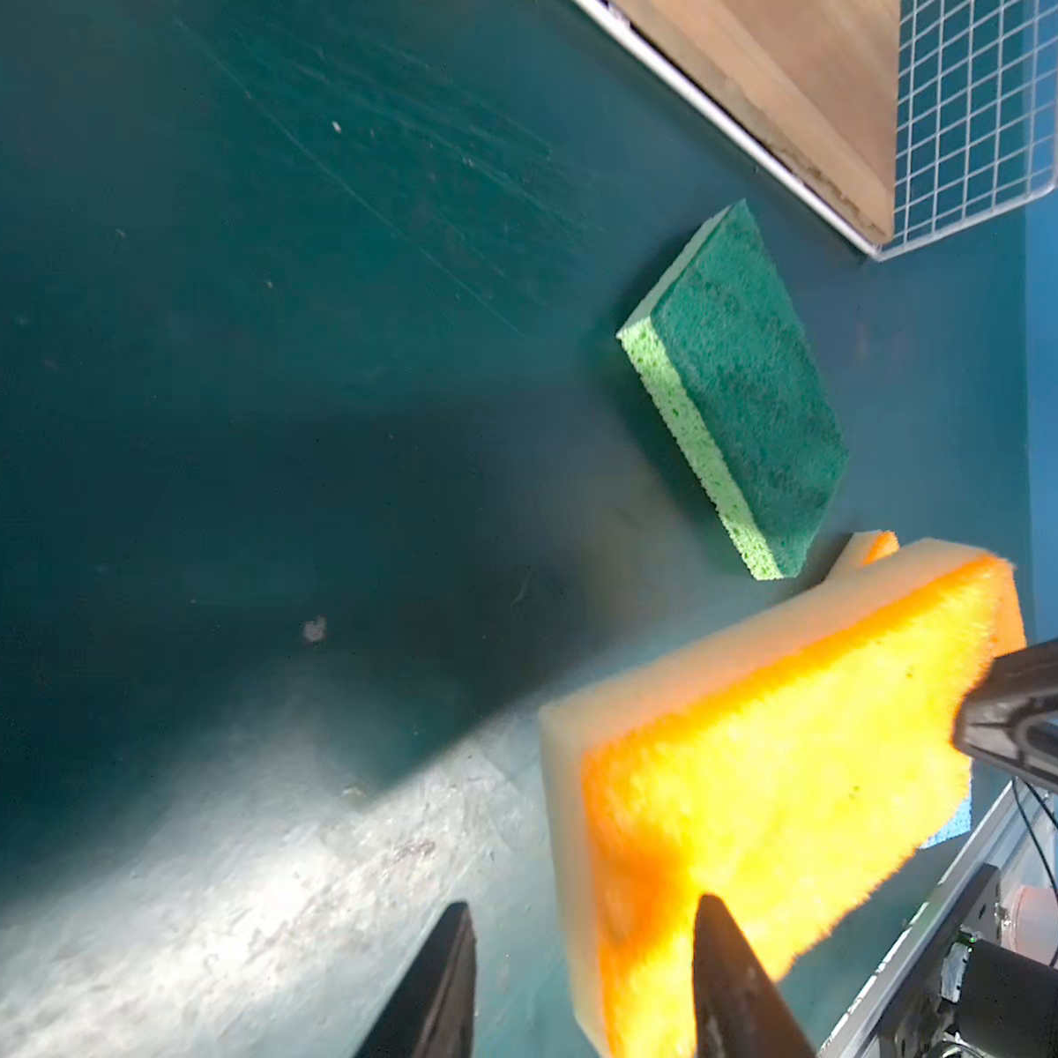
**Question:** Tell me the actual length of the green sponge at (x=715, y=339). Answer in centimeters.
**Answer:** 11.6

